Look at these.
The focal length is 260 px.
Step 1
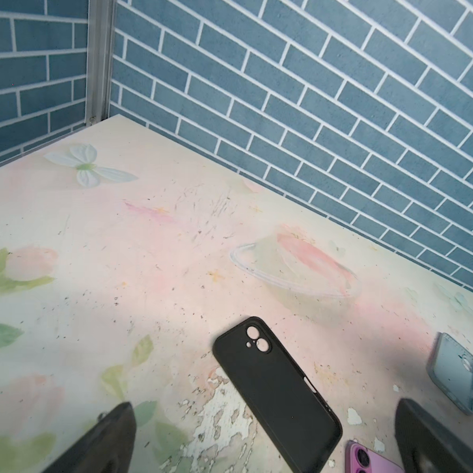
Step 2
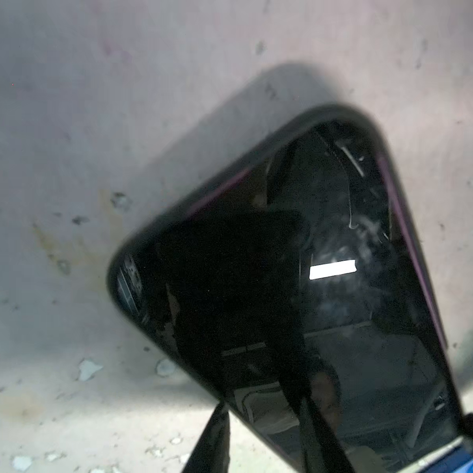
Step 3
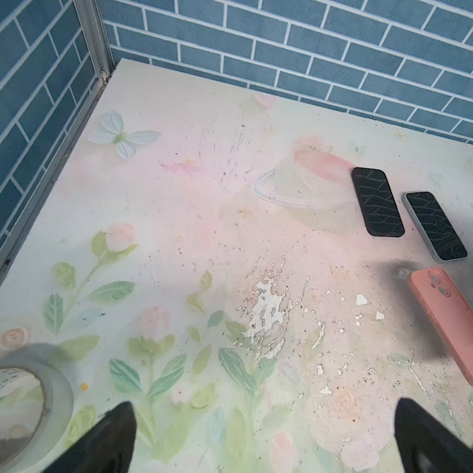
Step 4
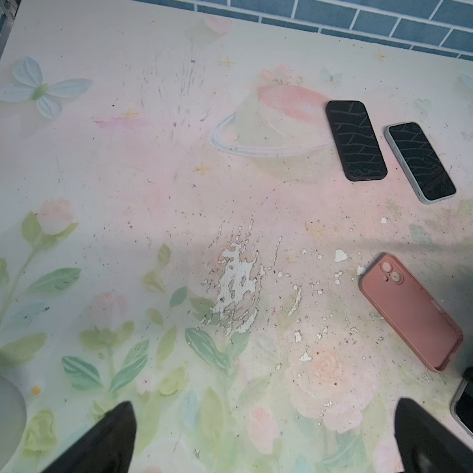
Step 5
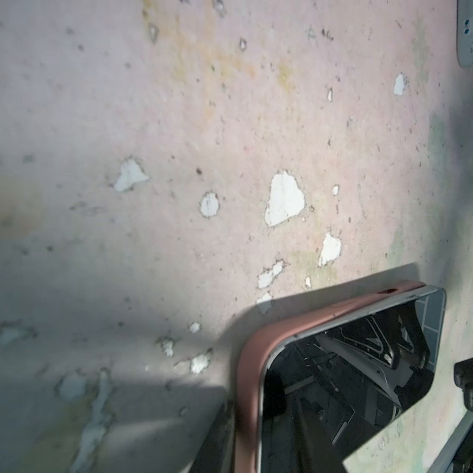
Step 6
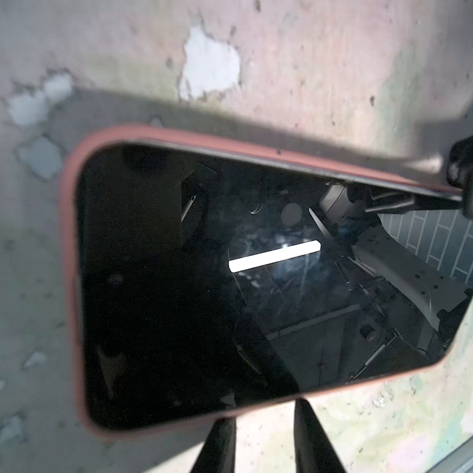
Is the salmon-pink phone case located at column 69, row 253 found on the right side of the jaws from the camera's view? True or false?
false
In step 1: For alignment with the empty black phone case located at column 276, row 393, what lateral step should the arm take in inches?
0.6 inches right
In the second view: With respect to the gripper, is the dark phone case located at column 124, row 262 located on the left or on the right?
left
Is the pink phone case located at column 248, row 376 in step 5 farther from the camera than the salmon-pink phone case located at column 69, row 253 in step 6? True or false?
true
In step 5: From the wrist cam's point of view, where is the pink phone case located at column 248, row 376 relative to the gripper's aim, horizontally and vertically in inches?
0.2 inches left, then 0.6 inches up
